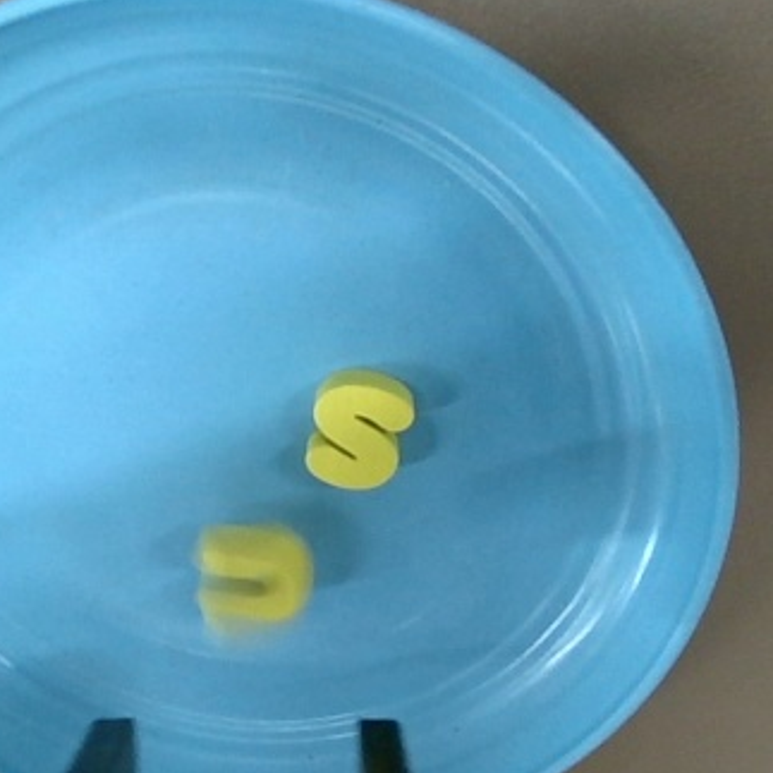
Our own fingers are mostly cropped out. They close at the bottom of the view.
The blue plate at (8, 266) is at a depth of 19 cm.
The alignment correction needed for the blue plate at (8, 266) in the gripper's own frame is 5 cm left and 9 cm up.
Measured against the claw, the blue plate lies left.
